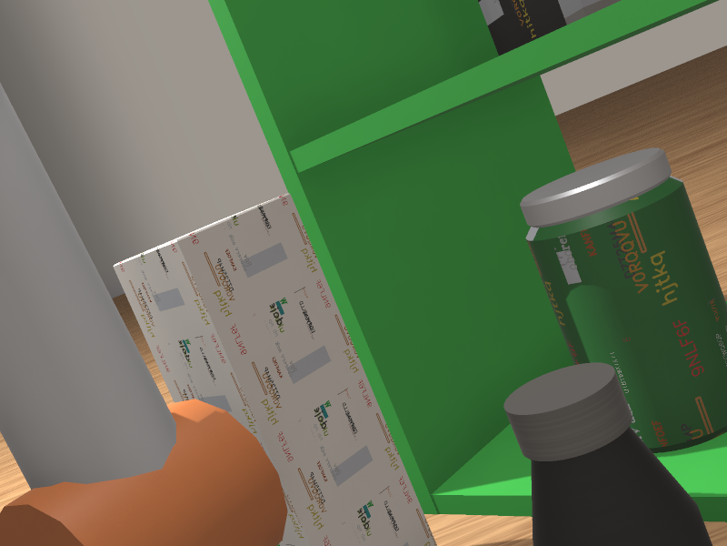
In this image, is the jar seen at <636, 292> over 0.2 metres away from the camera?
A) Yes
B) No
A
Checking: how far is the surface at <305, 435> from my camera right now?
A) 0.09 metres
B) 0.19 metres
C) 0.41 metres
D) 0.04 metres
C
How far off is the surface at <179, 392> from whoever took this picture?
A) 0.22 metres
B) 0.44 metres
B
Give me the direct distance from the surface at <5, 319> to the jar seen at <636, 292>.
A) 0.15 metres
B) 0.54 metres
C) 1.01 metres
D) 0.29 metres
D
Quick one: depth of the surface at <5, 319>?
A) 0.33 metres
B) 0.48 metres
C) 0.97 metres
D) 0.68 metres
A
Where along the depth axis is the surface at <89, 294>, counting from the camera?
A) 0.35 metres
B) 0.20 metres
C) 0.11 metres
D) 0.06 metres
A
